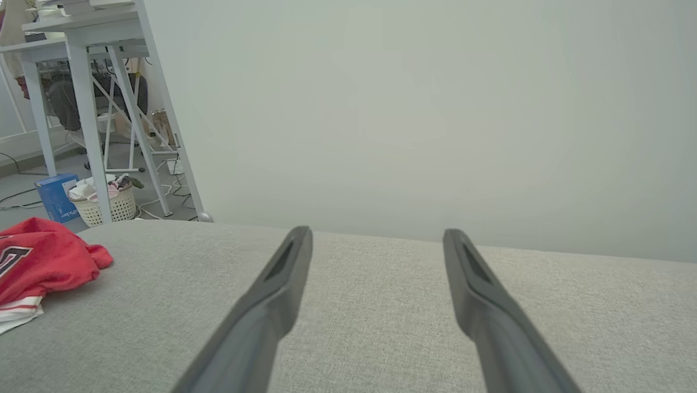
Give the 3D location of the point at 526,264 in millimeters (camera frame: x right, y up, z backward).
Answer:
(220, -84, -393)

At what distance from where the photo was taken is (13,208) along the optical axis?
5.862ft

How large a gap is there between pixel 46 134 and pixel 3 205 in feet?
2.214

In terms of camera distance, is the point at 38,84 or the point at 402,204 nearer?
the point at 402,204

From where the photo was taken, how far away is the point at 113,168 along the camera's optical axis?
7.637ft

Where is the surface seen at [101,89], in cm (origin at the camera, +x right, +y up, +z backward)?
(-161.4, 69.9, -221.8)

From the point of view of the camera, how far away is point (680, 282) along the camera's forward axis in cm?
33.6

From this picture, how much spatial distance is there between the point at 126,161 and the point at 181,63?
7.004 feet

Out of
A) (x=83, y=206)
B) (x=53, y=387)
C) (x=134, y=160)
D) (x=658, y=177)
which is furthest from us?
(x=134, y=160)

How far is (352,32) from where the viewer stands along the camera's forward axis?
57.7cm

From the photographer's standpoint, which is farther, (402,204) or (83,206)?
(83,206)

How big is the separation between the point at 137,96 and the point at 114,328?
8.484 ft

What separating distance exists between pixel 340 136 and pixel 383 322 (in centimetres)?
43.3

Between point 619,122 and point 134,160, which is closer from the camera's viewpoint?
point 619,122

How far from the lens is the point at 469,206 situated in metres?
0.624

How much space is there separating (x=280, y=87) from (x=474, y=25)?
37.1 cm

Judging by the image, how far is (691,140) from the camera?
454 millimetres

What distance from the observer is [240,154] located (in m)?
0.780

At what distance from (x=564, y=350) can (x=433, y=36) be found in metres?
0.474

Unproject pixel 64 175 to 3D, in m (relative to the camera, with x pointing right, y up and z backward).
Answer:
(-1.334, 0.096, -1.584)

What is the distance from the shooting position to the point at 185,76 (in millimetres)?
748

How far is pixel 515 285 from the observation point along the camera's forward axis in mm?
345

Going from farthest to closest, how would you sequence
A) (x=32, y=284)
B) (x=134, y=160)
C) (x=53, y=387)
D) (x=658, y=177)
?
(x=134, y=160)
(x=658, y=177)
(x=32, y=284)
(x=53, y=387)
